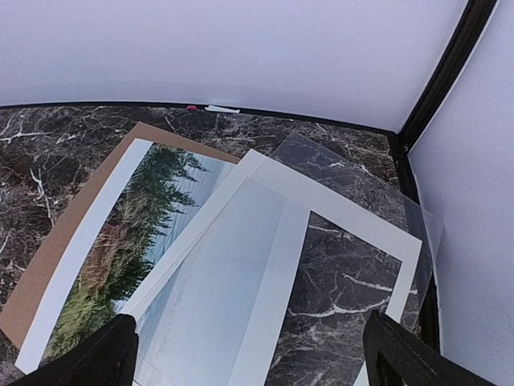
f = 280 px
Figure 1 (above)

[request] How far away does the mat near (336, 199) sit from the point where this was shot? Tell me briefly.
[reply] 383 millimetres from the camera.
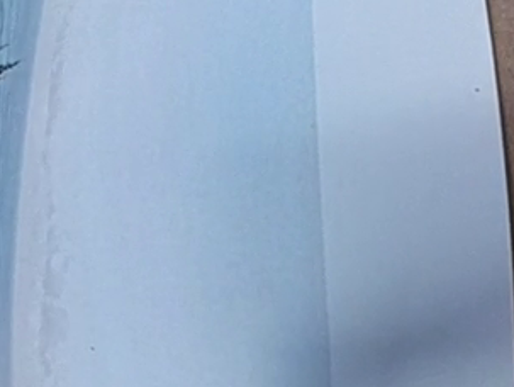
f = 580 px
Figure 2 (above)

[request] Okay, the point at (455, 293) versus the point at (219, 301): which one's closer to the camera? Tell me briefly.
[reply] The nearer one is the point at (455, 293).
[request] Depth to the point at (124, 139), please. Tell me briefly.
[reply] About 145 millimetres.
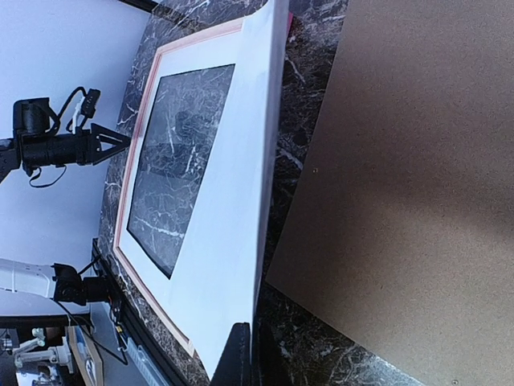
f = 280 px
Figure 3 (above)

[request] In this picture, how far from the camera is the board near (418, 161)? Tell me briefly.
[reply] Looks like 169 millimetres.
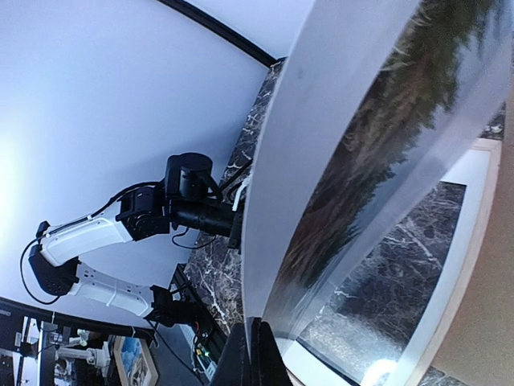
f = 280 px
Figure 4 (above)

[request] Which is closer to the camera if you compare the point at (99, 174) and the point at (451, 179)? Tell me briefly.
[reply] It looks like the point at (451, 179) is nearer.
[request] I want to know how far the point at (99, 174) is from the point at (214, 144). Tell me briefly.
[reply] roughly 345 millimetres
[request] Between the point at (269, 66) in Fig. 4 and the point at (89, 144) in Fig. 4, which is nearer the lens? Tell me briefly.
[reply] The point at (89, 144) in Fig. 4 is closest.
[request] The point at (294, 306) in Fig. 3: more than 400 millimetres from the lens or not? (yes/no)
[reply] no
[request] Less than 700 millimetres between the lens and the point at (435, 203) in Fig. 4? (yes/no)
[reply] yes
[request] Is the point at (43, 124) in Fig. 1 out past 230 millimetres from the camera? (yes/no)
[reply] yes
